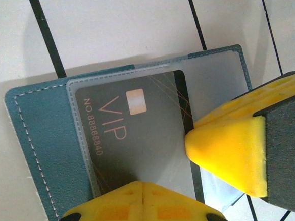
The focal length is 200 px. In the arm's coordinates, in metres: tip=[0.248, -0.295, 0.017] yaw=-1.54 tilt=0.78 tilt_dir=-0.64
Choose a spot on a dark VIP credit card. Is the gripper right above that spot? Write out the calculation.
Dark VIP credit card: at (138, 134)
Going straight down, the gripper lands at: (130, 188)
Error right in the image ≈ -0.002 m
Error up in the image ≈ 0.027 m
Image right, in the arm's axes = (cos(yaw), sin(yaw)) = (cos(-1.54), sin(-1.54)) = (0.031, -1.000)
Image up, in the arm's axes = (-sin(yaw), cos(yaw)) = (1.000, 0.031)
Move = error right · image right + error up · image up = -0.002 · (0.031, -1.000) + 0.027 · (1.000, 0.031) = (0.027, 0.003) m
New position = tip + move = (0.248, -0.295) + (0.027, 0.003) = (0.275, -0.292) m
Length of the move = √(0.027² + 0.003²) = 0.027 m
Lined up (within 0.02 m)? 0.027 ≥ 0.02, so no
